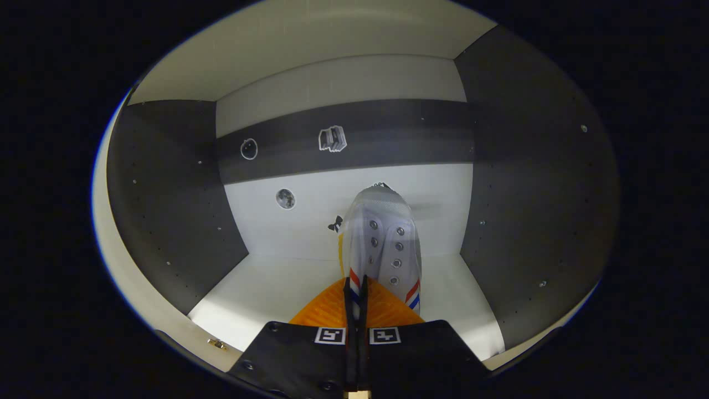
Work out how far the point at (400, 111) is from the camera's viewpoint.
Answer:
~23 cm.
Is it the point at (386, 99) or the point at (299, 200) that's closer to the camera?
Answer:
The point at (386, 99).
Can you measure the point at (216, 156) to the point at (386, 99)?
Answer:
~35 cm.
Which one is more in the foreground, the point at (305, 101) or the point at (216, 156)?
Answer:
The point at (305, 101).
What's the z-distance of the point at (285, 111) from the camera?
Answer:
~24 cm.
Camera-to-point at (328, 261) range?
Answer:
~33 cm.
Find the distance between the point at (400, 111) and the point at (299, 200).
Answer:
~23 cm.
